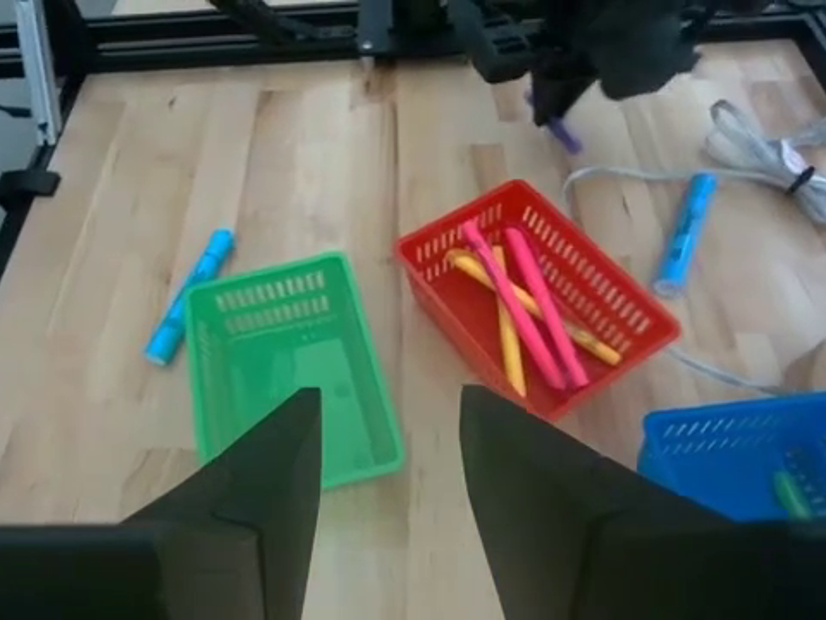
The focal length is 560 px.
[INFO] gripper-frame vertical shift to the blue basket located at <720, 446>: Down: 0.14 m
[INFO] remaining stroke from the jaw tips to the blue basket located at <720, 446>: 0.19 m
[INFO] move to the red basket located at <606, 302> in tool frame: Right: 0.17 m, down: 0.07 m, forward: 0.26 m
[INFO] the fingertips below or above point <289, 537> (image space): Above
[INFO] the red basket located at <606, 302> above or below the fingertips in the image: Above
